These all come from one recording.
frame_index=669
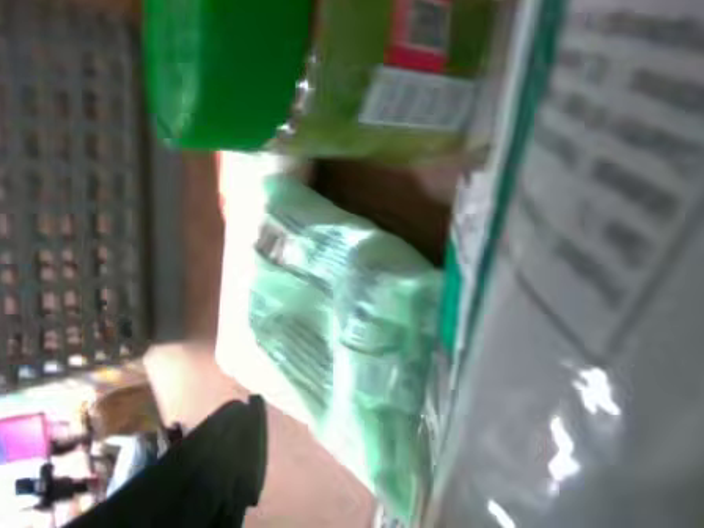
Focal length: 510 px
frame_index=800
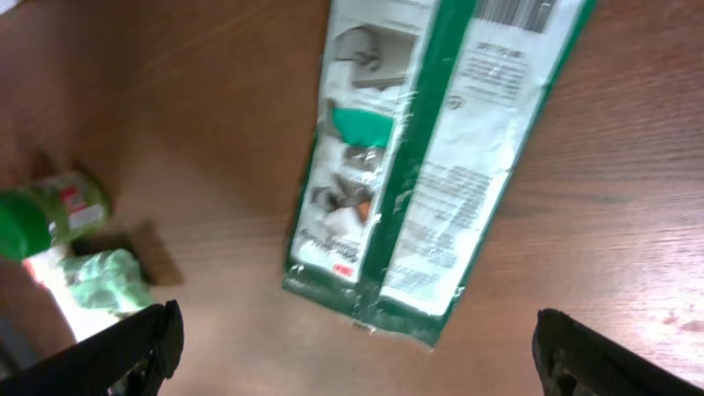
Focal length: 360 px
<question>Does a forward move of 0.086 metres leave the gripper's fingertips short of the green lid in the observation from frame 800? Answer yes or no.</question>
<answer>yes</answer>
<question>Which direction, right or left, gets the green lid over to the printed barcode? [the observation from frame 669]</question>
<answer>right</answer>
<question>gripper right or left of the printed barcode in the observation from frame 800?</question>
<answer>left</answer>
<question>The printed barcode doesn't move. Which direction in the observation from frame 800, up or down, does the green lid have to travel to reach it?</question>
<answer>up</answer>
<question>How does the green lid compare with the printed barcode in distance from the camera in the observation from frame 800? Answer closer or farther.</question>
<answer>farther</answer>
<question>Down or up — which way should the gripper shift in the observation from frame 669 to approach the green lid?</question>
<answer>up</answer>
